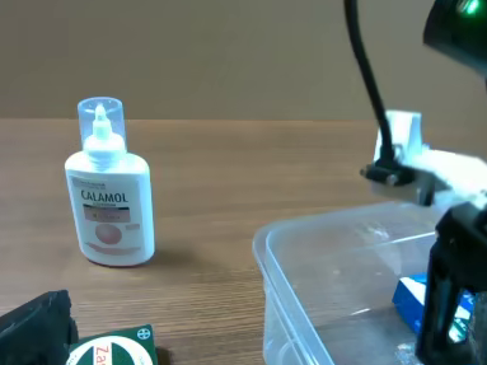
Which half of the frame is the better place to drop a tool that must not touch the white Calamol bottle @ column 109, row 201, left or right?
Right.
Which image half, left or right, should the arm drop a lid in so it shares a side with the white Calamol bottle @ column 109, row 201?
Left.
